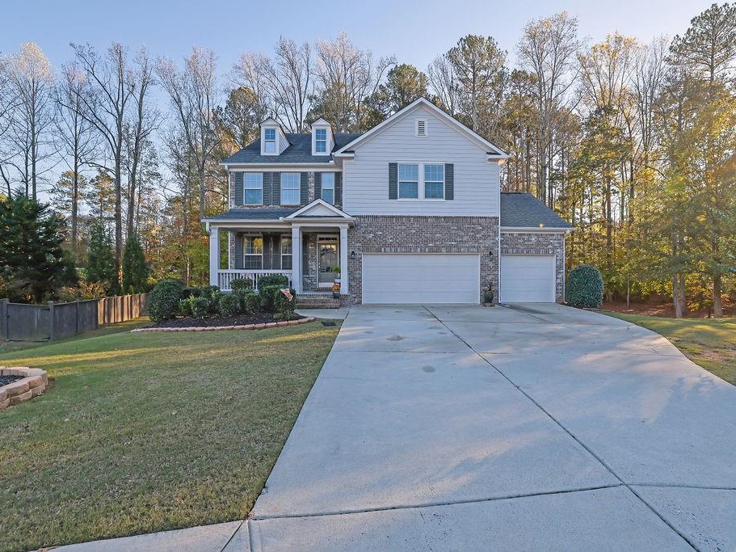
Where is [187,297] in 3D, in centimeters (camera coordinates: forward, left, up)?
(1165, 557, -67)

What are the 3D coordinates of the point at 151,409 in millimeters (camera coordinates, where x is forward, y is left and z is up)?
(3993, 2277, -1404)

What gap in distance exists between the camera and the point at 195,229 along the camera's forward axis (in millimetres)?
23426

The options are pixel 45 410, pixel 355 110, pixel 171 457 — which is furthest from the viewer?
pixel 355 110

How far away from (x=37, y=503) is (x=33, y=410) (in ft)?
7.26

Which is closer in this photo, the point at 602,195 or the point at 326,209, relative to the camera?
the point at 326,209

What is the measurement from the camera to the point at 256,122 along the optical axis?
24493 millimetres

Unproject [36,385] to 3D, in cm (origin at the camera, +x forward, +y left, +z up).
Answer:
(471, 408, -135)

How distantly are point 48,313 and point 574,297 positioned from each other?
1723 centimetres

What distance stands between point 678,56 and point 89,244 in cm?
3282

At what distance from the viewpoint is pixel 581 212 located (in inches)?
855

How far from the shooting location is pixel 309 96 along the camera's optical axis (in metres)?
25.3

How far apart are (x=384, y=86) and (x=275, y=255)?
51.5 ft

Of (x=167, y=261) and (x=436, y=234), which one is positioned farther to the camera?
(x=167, y=261)

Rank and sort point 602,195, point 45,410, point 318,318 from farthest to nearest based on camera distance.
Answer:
point 602,195 → point 318,318 → point 45,410

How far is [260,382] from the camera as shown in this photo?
487 cm

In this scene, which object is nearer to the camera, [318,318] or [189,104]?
[318,318]

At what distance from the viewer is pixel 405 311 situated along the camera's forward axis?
11719 mm

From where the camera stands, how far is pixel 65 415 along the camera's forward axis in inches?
153

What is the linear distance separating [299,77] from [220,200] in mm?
9903

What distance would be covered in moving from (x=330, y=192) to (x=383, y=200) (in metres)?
2.78

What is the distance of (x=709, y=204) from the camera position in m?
14.6

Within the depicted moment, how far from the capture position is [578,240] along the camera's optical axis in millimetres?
21358
